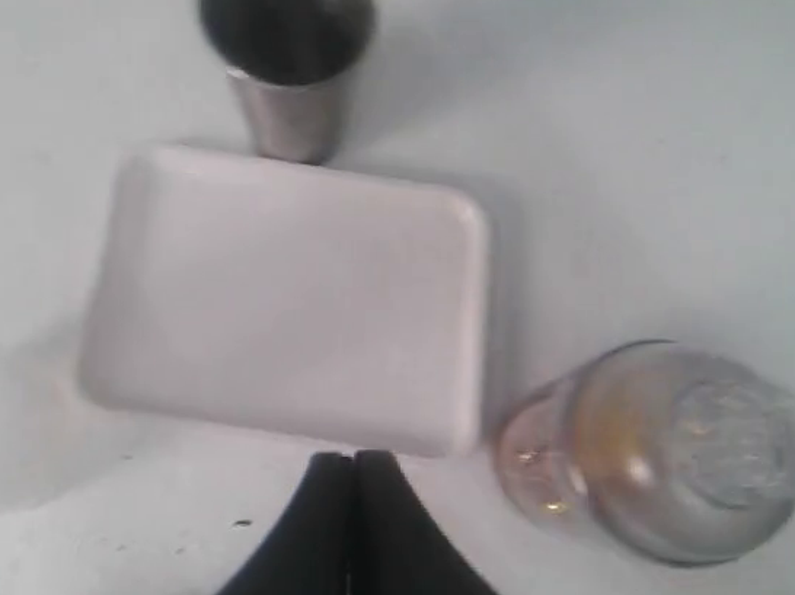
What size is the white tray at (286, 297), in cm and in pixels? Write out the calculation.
Physical size ≈ 23.9 cm
Opposite edges: (103, 270), (482, 329)
Size in pixels = √((482 − 103)² + (329 − 270)²) = 384 px
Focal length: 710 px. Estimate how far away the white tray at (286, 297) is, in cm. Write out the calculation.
Depth = focal length × physical size ÷ size in pixels = 710 × 23.9 ÷ 384 = 44.2 cm
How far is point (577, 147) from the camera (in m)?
0.489
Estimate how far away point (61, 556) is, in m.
0.405
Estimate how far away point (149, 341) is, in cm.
43.8
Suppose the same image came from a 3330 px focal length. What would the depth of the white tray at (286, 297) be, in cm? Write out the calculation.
Depth = focal length × physical size ÷ size in pixels = 3330 × 23.9 ÷ 384 = 207.3 cm
